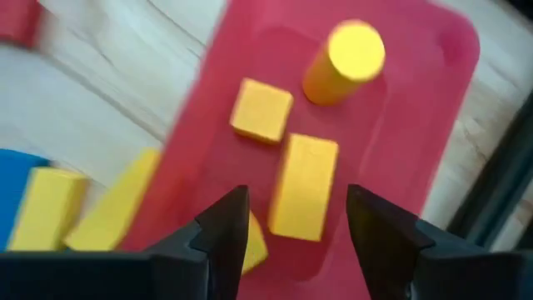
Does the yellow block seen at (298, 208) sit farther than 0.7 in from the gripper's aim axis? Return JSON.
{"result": true}
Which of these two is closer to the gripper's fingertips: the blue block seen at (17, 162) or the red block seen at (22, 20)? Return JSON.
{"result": "blue block"}
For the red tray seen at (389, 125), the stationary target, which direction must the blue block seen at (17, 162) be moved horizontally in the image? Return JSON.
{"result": "right"}
